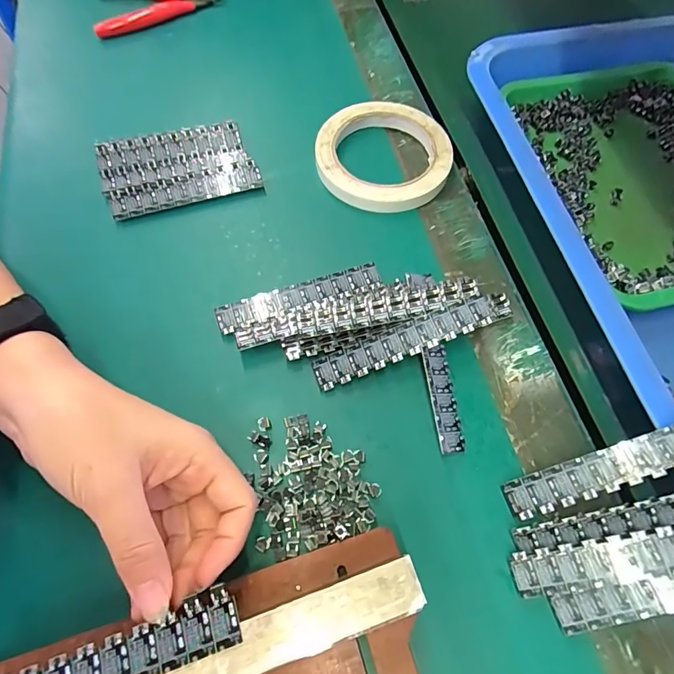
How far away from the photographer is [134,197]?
1.041 feet

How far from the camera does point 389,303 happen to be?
0.876 feet

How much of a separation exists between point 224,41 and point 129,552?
1.687 feet

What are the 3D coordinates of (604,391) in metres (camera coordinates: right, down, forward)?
(0.168, 0.034, 0.278)

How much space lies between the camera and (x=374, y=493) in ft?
0.782

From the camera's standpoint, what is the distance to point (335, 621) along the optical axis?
7.25 inches

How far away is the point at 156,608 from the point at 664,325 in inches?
12.97

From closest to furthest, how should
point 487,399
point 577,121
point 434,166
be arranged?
point 487,399 → point 434,166 → point 577,121

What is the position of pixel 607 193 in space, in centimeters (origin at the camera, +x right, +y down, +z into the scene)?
(20.3, -10.7, 33.2)

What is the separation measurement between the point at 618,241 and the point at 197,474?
1.026 ft

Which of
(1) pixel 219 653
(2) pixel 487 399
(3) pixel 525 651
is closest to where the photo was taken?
(1) pixel 219 653

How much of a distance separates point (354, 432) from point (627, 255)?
0.228 meters

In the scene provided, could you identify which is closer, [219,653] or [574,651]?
[219,653]

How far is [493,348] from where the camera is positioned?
28.1cm

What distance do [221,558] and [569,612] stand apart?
16.6 centimetres

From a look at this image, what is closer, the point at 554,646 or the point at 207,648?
the point at 207,648

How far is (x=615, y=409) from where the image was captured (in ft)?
0.895

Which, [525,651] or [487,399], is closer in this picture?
[525,651]

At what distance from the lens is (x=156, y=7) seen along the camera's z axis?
1.353 ft

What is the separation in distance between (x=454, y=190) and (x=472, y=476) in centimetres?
21.1

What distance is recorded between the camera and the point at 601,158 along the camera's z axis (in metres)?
0.349

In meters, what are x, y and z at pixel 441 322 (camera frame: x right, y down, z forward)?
(0.061, -0.008, 0.260)

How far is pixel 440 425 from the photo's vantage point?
246 millimetres
